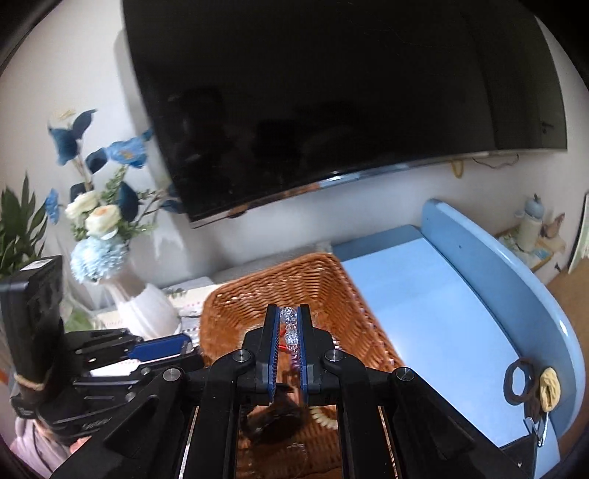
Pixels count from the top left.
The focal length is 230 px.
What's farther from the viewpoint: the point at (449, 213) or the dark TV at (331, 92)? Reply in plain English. Ranking the point at (449, 213) and the dark TV at (331, 92) by depth, the farther comes out as the point at (449, 213).
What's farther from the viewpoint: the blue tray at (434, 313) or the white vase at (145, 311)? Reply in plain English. Ranking the blue tray at (434, 313) and the white vase at (145, 311) by depth, the farther comes out as the white vase.
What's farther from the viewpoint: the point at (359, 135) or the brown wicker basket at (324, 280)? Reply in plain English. Ranking the point at (359, 135) and the brown wicker basket at (324, 280) by depth, the farther comes out as the brown wicker basket at (324, 280).
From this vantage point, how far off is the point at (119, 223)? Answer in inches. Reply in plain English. The camera is separated from the point at (119, 223) by 9.3 in.
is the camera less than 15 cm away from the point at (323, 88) No
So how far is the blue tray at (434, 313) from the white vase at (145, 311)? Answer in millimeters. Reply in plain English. The actual distance between the blue tray at (434, 313) and the white vase at (145, 311) is close to 415 mm.
